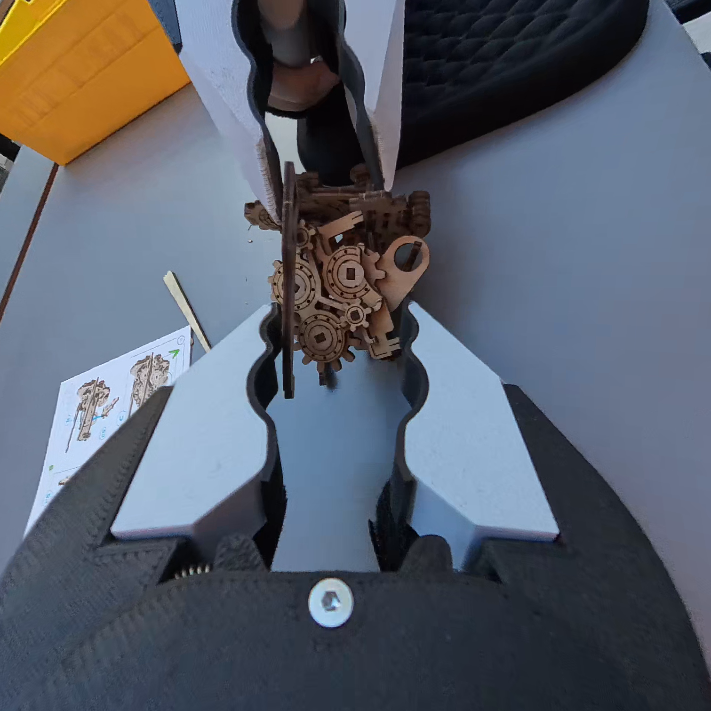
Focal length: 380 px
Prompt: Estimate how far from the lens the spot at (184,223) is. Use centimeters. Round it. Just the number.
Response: 29

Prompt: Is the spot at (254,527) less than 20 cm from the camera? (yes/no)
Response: yes

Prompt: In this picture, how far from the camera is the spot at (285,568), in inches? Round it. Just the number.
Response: 6

